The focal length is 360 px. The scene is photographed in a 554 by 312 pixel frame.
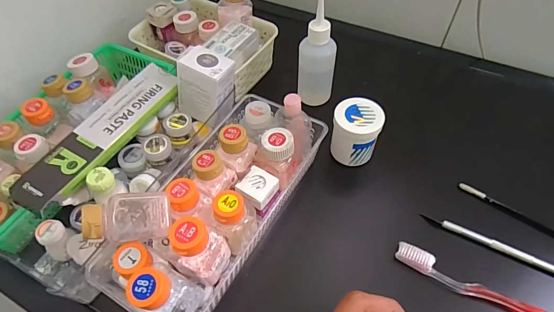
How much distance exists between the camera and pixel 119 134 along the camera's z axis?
1.250 feet

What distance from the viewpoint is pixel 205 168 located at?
358mm

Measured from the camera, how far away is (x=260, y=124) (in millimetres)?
406

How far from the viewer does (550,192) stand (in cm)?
47.6

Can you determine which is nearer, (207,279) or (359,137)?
(207,279)

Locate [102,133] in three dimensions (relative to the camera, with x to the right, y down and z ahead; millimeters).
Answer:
(-185, -24, 375)

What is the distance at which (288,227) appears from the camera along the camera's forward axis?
0.512 meters

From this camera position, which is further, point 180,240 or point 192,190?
point 192,190

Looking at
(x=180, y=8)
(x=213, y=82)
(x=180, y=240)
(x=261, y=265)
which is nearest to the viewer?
(x=180, y=240)

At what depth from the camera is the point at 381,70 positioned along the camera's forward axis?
59.8cm

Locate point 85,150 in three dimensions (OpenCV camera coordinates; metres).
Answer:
(-0.195, -0.005, 0.358)

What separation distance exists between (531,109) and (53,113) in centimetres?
61.9

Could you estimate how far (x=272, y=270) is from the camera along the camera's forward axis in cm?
49.3

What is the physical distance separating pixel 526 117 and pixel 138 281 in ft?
1.725

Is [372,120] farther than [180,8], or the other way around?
[180,8]

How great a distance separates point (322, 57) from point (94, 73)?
303 mm

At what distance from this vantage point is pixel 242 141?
15.04 inches

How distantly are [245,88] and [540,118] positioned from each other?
40.0cm

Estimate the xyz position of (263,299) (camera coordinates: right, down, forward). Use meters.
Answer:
(-0.019, 0.195, 0.478)

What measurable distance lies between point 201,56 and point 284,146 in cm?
14.4

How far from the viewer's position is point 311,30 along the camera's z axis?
1.423ft

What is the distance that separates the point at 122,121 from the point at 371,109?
0.911ft

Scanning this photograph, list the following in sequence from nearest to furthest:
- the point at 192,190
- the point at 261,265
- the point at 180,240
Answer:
the point at 180,240 < the point at 192,190 < the point at 261,265
